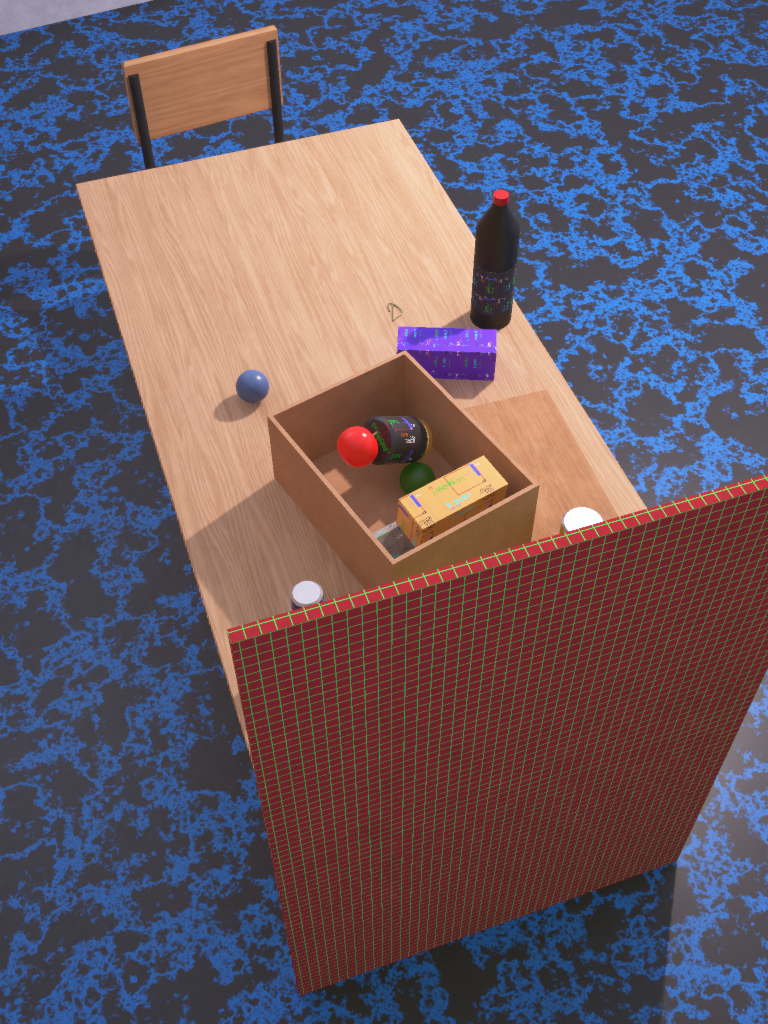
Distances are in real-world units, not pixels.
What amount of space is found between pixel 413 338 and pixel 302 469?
454 millimetres

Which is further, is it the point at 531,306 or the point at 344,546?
the point at 531,306

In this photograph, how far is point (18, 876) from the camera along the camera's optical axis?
2.506m

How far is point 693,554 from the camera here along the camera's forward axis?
1.549 m

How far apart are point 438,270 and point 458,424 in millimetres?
612

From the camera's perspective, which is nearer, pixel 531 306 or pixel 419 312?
pixel 419 312

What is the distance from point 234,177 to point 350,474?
1001 mm

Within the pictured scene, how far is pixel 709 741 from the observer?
206.6 centimetres

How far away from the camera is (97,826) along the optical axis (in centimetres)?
257.6

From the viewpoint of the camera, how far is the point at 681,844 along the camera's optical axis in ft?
8.025

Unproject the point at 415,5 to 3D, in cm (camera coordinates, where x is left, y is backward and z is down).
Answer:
(-13.0, -484.0, -209.2)

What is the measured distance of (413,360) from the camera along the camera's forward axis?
217.5 centimetres

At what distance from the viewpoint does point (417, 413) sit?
225.4 cm

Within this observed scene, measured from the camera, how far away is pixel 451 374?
237.8 cm

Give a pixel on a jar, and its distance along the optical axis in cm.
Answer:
(399, 439), 208.4 cm

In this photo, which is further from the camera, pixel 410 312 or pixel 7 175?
pixel 7 175

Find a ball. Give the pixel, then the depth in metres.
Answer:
(415, 476), 2.134 metres

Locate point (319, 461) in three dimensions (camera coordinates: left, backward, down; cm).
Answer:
(12.3, -224.1, -9.7)

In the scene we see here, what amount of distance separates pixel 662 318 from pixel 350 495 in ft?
5.885
